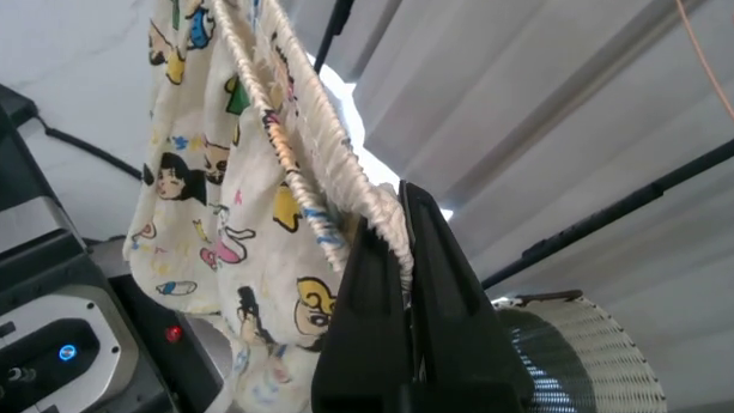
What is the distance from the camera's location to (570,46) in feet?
2.961

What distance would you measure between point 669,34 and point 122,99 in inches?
53.55

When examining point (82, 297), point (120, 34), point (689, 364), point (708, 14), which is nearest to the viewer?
point (82, 297)

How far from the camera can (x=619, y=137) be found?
90.2cm

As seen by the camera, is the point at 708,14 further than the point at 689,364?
No

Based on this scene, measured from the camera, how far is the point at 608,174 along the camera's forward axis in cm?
94.7

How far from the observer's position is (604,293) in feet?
3.496

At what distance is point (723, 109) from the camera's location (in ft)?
2.491

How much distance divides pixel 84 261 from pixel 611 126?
1059 mm

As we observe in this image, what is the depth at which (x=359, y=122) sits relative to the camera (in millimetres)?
1466

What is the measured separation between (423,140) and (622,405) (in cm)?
89.0

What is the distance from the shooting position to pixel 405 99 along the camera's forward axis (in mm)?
1283

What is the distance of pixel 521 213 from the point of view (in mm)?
1156

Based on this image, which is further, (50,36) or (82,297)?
(50,36)

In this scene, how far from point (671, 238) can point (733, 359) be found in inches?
12.80

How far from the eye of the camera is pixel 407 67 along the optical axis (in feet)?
4.074

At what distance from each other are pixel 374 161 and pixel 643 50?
85.0 centimetres

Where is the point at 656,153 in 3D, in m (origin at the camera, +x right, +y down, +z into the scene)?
(0.652, -0.119, 0.861)

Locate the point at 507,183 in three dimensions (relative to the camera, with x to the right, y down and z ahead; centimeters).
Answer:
(41.7, -6.8, 115.1)

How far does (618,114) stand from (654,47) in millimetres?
150

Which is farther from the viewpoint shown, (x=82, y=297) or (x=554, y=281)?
(x=554, y=281)

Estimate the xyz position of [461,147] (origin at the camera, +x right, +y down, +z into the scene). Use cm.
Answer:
(29.8, -18.6, 121.9)

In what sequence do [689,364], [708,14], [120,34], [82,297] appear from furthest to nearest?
[120,34]
[689,364]
[708,14]
[82,297]
